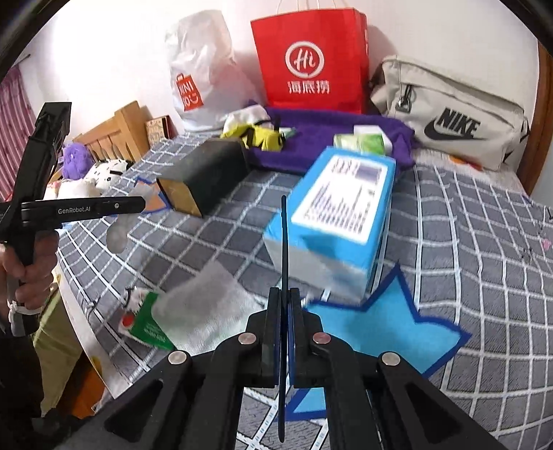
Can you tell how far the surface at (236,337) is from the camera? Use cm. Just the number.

7.6

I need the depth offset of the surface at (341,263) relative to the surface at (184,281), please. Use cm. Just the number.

-7.0

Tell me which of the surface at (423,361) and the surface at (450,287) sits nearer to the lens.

surface at (423,361)

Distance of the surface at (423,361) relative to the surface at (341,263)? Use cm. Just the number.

10.8

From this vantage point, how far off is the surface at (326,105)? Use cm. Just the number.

42.3

